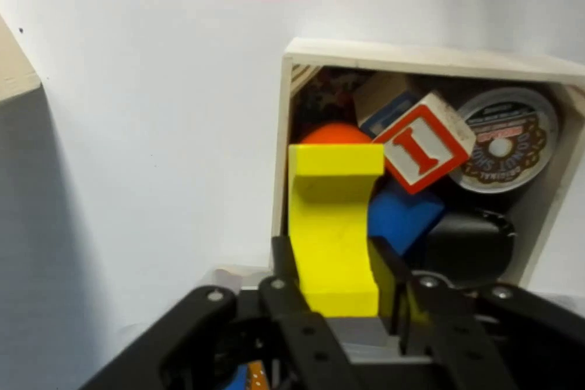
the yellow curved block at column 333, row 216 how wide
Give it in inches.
1.2 in
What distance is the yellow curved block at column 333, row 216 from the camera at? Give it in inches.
6.7 in
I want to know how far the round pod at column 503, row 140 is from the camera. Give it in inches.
7.7 in
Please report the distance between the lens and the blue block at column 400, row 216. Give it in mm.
206 mm
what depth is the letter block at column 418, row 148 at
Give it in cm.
18.3 cm
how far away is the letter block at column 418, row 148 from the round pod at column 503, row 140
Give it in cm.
4.6 cm
